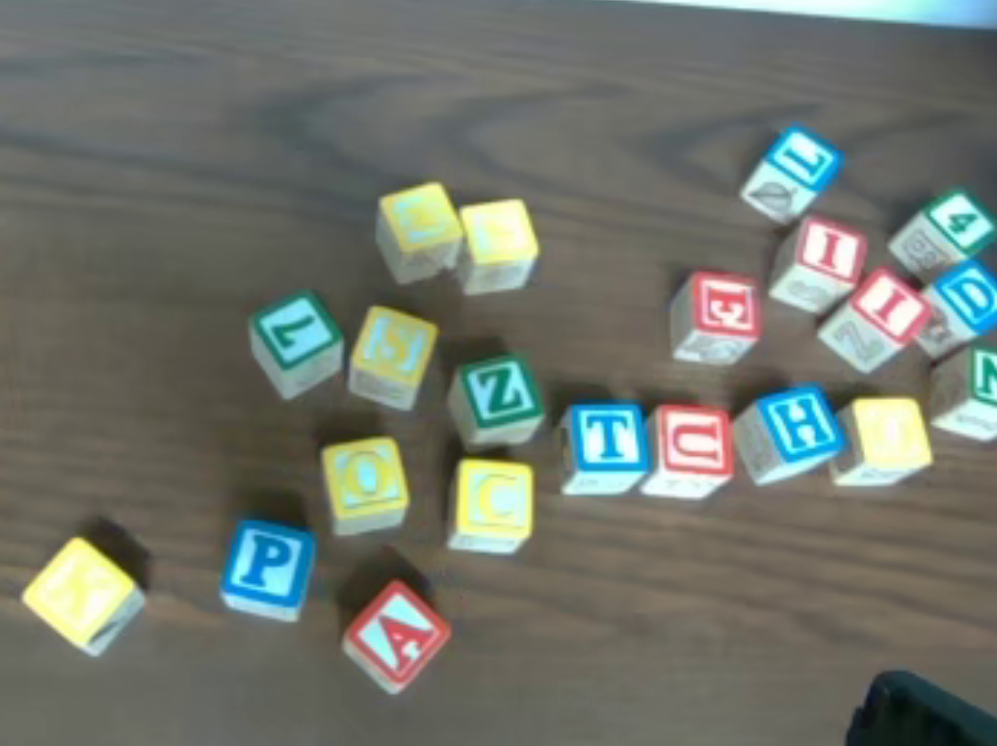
Let's figure out how wide the yellow-faced cube at <495, 484> is. No need to be exact.
=> 32 mm.
Let's figure out how wide the yellow cube at <365, 481> is. No need to be exact.
=> 31 mm.
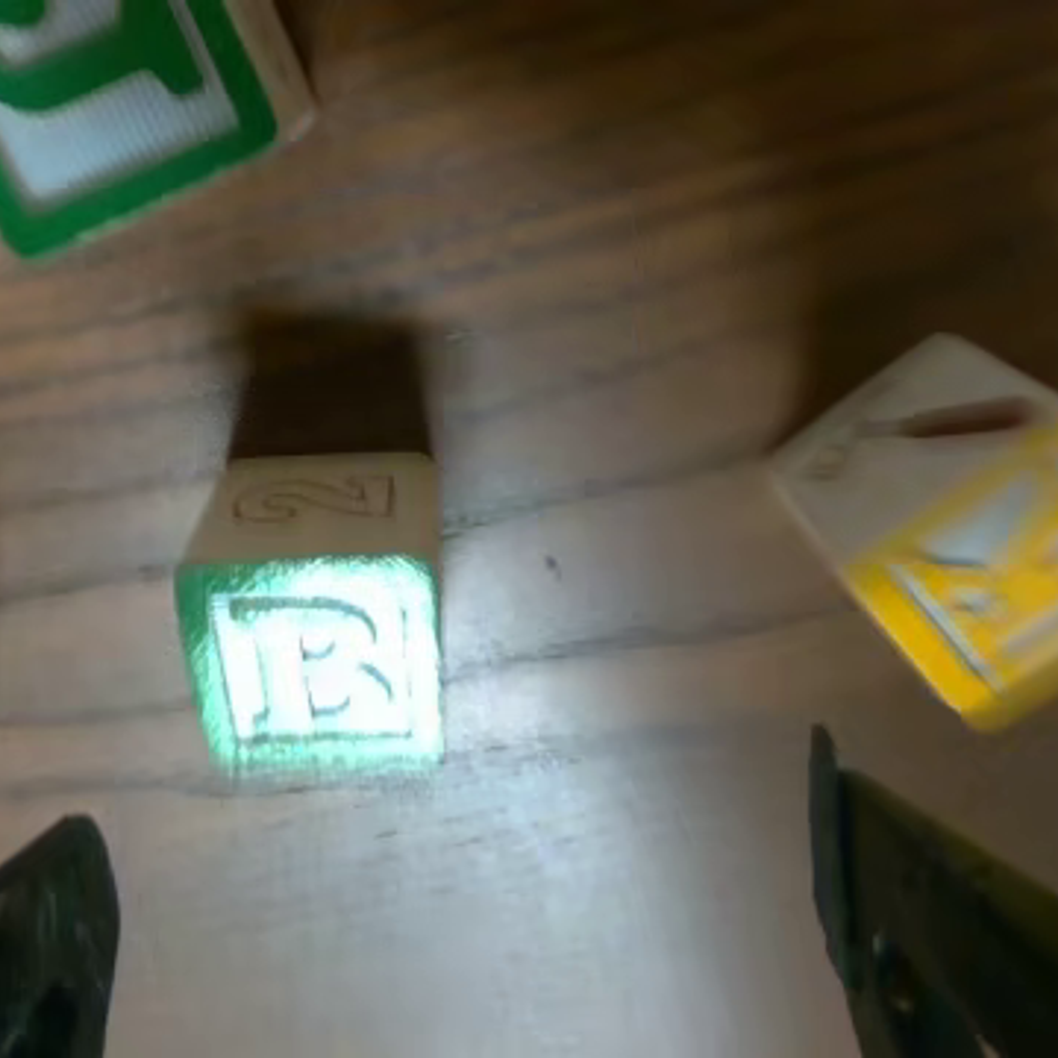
Let's figure out how wide the green-faced block at <310, 568> is. No need to be exact.
=> 30 mm.
